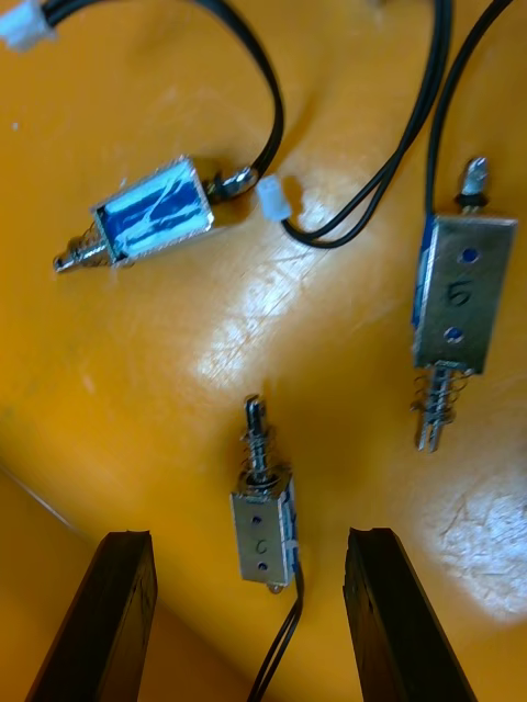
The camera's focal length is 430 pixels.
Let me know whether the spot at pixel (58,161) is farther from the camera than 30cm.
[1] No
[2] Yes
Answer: [1]
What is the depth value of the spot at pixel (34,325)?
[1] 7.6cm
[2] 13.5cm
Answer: [2]
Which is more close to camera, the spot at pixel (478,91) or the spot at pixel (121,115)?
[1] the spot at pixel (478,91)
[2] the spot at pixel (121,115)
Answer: [1]
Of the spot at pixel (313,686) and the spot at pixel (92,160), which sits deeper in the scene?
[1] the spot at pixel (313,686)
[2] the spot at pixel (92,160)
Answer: [1]
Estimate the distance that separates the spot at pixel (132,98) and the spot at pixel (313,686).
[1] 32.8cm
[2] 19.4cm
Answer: [2]
